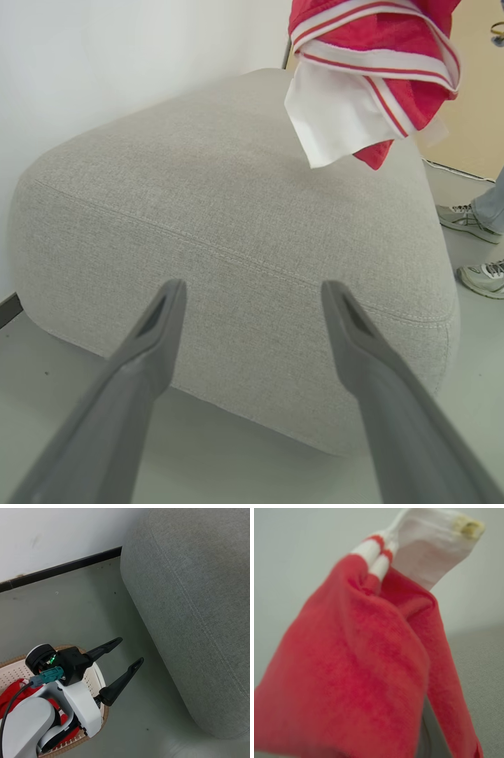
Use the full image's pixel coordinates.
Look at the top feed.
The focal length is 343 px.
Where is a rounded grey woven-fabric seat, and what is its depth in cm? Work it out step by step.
Pixel: (233, 211)
Opposite edges: (49, 151), (460, 328)
Apparent span = √((460 - 49)² + (328 - 151)²) = 447 px
True span ≈ 49.9 cm
Distance = focal length × true span / apparent span = 343 × 49.9 / 447 = 38.3 cm
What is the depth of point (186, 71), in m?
0.833
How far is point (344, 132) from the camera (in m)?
0.337
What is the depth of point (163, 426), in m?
0.495
